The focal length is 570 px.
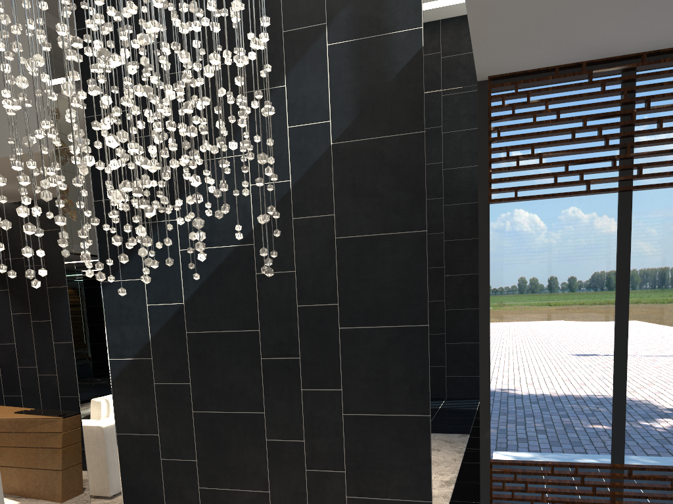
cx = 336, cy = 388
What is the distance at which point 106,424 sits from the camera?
423 cm

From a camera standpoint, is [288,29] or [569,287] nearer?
[569,287]

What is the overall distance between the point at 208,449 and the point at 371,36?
9.21 ft

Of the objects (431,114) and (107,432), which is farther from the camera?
(107,432)

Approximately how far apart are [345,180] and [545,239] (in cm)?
123

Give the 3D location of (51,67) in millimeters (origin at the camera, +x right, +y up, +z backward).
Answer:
(-1969, 2220, -3917)

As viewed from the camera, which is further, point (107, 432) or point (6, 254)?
point (6, 254)

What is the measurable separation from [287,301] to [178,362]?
0.93 metres

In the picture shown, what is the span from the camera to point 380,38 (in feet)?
10.7

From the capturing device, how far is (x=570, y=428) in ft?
10.8

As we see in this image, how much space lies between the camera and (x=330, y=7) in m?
3.32

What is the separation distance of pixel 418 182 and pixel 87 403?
285 centimetres

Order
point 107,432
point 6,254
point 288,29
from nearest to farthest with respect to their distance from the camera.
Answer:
point 288,29 < point 107,432 < point 6,254

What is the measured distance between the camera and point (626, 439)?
320 cm

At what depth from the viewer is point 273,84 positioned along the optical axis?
3.49 metres

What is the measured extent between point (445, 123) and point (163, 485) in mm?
3073

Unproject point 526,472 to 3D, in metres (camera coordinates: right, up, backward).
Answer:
(1.10, -0.49, -3.28)

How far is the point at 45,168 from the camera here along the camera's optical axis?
8.87ft

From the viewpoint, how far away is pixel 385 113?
332 cm

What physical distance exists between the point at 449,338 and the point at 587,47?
5.25 feet

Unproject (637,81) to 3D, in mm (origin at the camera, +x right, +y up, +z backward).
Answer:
(1526, 1560, -2877)

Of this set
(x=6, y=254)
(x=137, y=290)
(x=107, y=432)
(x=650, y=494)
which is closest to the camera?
(x=650, y=494)

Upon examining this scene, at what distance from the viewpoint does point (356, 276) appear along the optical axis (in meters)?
3.51
